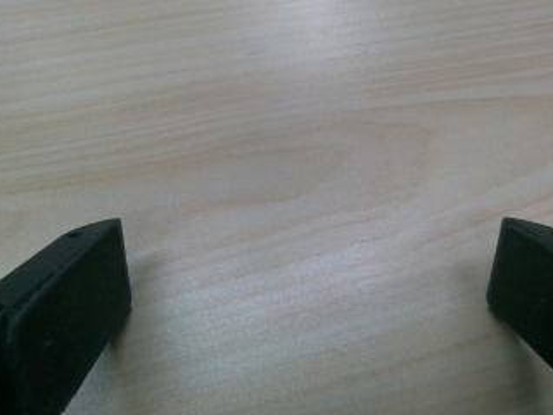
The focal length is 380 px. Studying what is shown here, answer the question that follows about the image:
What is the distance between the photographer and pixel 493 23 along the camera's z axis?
0.490 ft

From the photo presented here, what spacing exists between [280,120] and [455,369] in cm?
8.7

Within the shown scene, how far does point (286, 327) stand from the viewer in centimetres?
9.4

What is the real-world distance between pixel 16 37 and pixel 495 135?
0.178 m

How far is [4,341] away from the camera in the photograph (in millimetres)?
52

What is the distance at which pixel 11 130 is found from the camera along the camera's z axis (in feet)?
0.399

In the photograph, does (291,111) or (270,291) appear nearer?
(270,291)

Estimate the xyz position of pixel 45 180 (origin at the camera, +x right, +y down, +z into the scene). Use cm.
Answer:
(-7.0, -0.8, 11.3)

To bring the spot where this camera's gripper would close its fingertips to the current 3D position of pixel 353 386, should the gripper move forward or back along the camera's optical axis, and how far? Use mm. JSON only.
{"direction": "back", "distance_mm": 26}

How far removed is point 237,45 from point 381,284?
10.0 cm

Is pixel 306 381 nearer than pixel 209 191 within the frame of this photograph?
Yes

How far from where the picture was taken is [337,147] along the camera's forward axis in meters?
0.120

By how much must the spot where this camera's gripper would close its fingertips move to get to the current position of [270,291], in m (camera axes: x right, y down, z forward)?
(-0.010, 0.014, -0.016)

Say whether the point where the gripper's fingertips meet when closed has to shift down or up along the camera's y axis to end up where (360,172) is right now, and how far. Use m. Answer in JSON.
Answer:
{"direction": "up", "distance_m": 0.018}

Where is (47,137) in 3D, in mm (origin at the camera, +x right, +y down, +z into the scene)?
(-74, -23, 120)

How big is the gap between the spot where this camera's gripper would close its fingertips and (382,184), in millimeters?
28

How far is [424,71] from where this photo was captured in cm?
13.7

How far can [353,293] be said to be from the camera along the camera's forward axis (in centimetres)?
9.8

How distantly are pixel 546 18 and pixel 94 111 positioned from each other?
0.178 metres

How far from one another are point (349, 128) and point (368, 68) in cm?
3.0

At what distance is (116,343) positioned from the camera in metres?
0.091

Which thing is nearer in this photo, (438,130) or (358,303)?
(358,303)

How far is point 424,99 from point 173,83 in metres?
0.088

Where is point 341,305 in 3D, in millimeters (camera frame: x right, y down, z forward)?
(17, 25, 97)

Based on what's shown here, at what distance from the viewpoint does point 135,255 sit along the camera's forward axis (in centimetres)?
10.2
